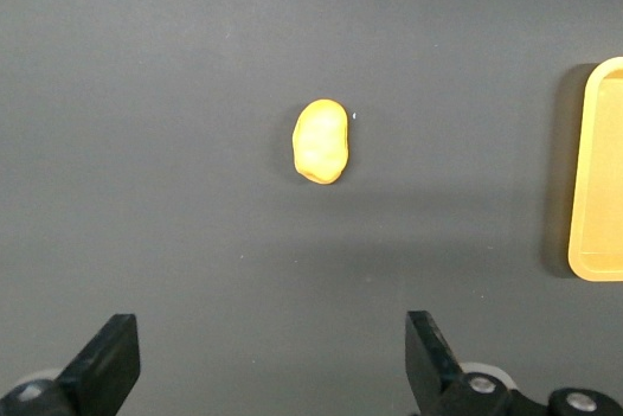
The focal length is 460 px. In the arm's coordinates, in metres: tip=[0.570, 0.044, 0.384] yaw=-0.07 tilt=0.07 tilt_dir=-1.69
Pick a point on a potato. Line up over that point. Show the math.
Potato: at (320, 142)
Spot straight below the gripper: (294, 170)
Offset right in the image ≈ 0.029 m
Offset up in the image ≈ 0.037 m
Image right, in the arm's axes = (cos(yaw), sin(yaw)) = (cos(-0.07), sin(-0.07)) = (0.998, -0.070)
Image up, in the arm's axes = (-sin(yaw), cos(yaw)) = (0.070, 0.998)
Move = offset right · image right + offset up · image up = 0.029 · (0.998, -0.070) + 0.037 · (0.070, 0.998) = (0.032, 0.035) m
Target = tip + move = (0.570, 0.044) + (0.032, 0.035) = (0.602, 0.079) m
Distance to move = √(0.032² + 0.035²) = 0.047 m
Lined up already (within 0.02 m)? 0.047 ≥ 0.02, so no
